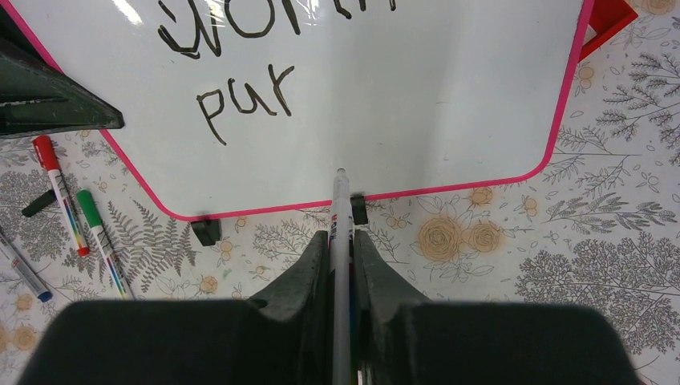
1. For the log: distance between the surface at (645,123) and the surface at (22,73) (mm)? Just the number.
490
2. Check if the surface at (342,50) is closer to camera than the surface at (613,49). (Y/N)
Y
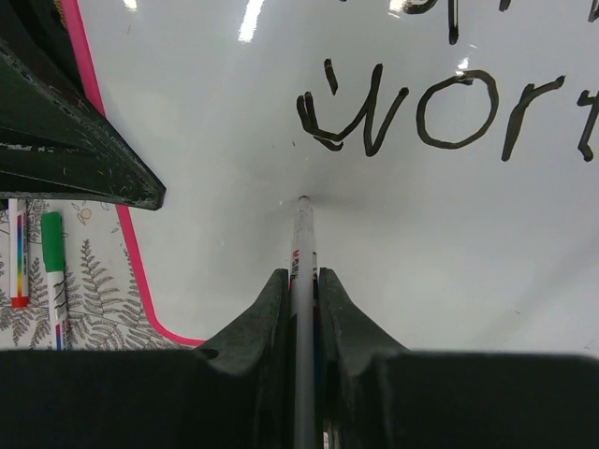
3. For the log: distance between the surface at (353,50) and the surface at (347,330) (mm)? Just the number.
107
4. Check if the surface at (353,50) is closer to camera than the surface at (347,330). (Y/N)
N
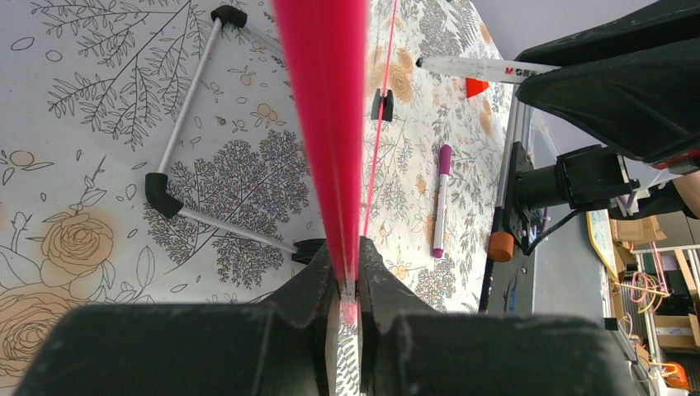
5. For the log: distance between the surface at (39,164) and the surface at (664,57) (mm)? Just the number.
272
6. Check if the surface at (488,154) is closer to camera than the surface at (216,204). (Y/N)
N
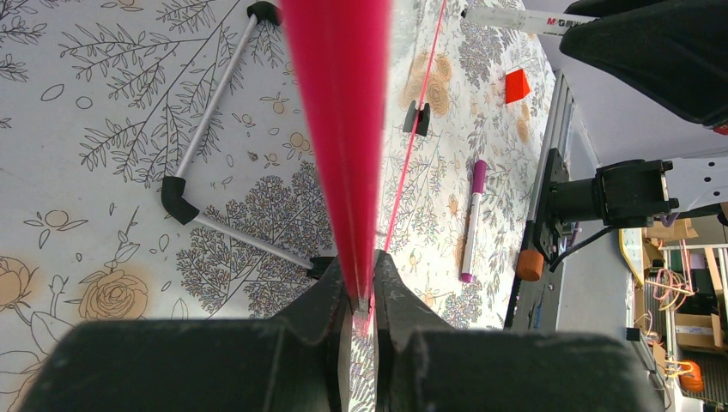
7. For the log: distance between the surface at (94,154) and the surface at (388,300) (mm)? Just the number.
162
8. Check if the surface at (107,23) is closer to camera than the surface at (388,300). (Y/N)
N
